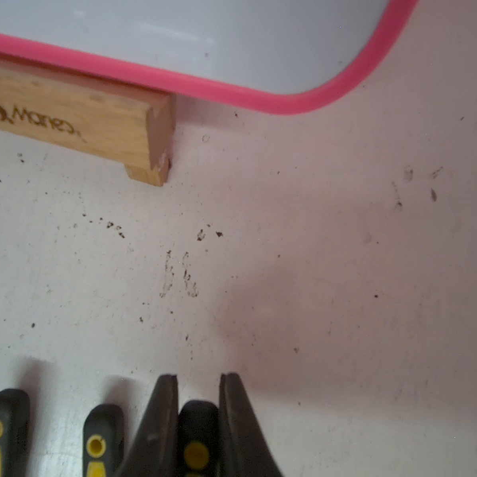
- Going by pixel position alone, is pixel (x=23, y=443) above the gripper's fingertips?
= no
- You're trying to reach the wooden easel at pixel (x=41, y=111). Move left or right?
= left
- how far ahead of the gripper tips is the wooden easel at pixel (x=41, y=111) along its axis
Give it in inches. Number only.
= 1.6
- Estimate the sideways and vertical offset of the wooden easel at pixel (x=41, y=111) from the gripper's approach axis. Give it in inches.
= 2.3 to the left / 3.3 up
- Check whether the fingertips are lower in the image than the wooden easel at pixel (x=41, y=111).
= yes
